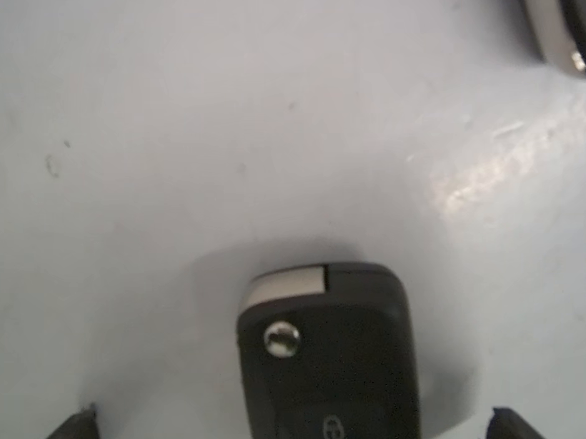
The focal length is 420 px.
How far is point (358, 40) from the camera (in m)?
0.073
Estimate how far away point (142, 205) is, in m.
0.080
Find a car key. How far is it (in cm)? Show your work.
Location: (323, 319)
Endpoints: (248, 417), (418, 397)
Size in pixels = sqrt((418 - 248)^2 + (417 - 397)^2) = 171 px
Physical size ≈ 3.2 cm
Depth = focal length * physical size / size in pixels = 420 * 3.2 / 171 = 7.9 cm
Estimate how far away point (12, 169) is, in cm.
7.6
